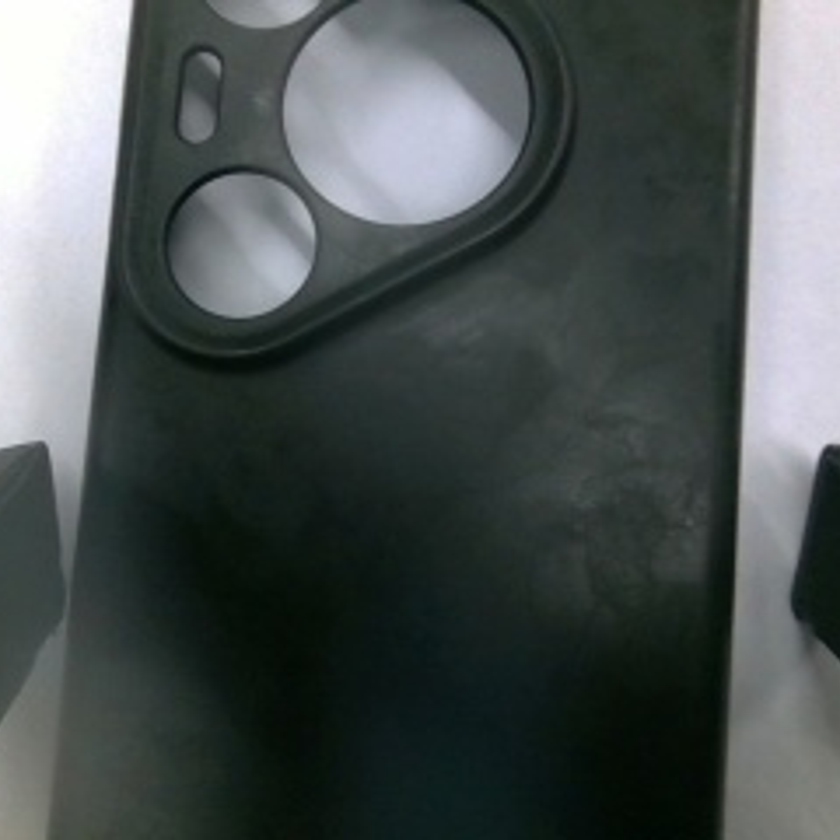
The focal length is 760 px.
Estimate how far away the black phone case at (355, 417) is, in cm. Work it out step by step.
Real size ≈ 7.6 cm
Opposite edges: (92, 406), (735, 433)
Size in the image = sqrt((735 - 92)^2 + (433 - 406)^2) = 644 px
Distance = focal length * real size / size in the image = 760 * 7.6 / 644 = 9.0 cm
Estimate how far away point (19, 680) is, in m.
0.08
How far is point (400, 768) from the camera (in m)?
0.08
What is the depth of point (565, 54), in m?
0.09
